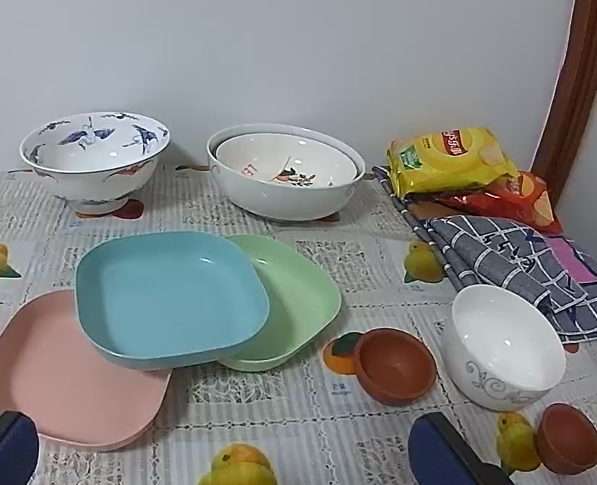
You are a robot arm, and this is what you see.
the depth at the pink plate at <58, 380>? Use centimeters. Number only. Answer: 29.3
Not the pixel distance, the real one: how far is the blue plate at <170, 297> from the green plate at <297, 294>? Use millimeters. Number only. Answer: 130
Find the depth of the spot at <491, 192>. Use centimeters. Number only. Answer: 61.5
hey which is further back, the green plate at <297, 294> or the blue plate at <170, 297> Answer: green plate
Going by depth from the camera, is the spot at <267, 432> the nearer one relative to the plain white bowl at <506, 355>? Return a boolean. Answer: True
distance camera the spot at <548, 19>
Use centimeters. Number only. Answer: 62.7
